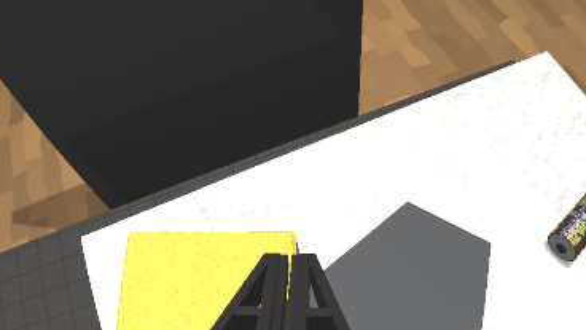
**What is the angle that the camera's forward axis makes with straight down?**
30 degrees

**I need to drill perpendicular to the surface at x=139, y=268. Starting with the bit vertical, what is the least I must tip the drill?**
0 degrees

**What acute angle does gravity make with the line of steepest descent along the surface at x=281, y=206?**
90 degrees

